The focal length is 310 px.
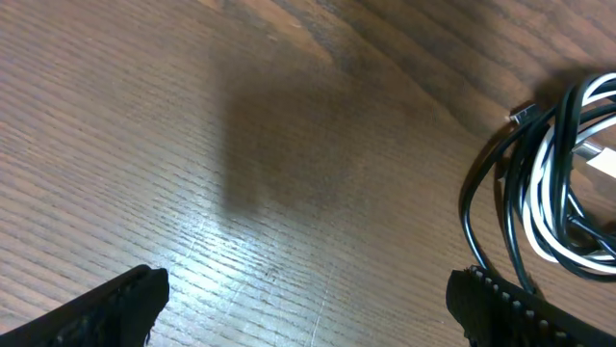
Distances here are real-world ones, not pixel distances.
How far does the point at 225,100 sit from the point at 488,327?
13.6 centimetres

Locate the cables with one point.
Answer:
[539,193]

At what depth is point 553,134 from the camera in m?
0.14

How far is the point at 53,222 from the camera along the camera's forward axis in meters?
0.15

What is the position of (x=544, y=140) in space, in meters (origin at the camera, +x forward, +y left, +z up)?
(0.146, -0.111, 0.016)

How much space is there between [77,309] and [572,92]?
0.20 m

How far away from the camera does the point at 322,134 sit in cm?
15.7

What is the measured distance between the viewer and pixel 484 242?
16.9cm

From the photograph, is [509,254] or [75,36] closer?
[75,36]

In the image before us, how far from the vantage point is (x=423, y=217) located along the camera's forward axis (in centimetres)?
16.5

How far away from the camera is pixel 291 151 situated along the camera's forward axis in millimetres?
157

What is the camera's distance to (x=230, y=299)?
6.45 inches

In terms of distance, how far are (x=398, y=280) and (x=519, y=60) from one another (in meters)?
0.13

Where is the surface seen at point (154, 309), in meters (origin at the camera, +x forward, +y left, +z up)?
(0.093, 0.047, -0.041)

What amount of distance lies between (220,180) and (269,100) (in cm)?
4.6

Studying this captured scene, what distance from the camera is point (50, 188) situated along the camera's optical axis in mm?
151
